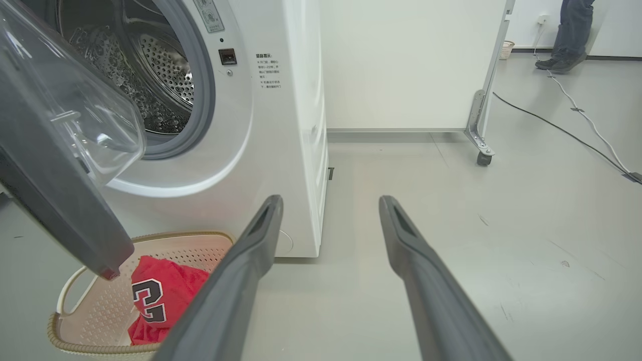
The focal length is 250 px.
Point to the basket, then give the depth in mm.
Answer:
[175,237], 507 mm

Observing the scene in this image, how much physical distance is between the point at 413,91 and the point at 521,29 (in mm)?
2637

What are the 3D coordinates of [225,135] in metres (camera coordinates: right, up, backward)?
(-0.155, 0.103, -0.409)

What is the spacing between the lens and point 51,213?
0.178m

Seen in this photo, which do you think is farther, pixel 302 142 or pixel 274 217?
pixel 302 142

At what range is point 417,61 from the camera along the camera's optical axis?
82.8 centimetres

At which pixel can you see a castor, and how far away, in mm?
[484, 160], 871 mm

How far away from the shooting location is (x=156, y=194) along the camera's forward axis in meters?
0.479

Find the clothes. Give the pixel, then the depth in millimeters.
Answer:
[161,296], 385 millimeters

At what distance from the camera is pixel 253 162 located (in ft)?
1.365

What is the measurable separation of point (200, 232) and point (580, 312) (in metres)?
0.795

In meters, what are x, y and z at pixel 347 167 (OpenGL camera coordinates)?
(0.110, 0.114, -0.942)

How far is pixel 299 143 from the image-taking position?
1.282 ft

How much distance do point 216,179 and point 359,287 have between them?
0.375 metres

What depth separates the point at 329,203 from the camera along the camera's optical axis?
780 millimetres

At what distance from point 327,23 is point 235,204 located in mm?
675

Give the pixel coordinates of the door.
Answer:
(59,210)

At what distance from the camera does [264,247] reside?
3.28 inches

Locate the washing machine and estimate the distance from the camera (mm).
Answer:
(281,125), 373 mm

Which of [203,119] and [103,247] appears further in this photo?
[203,119]

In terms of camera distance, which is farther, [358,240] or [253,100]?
[358,240]

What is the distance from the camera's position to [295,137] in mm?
384
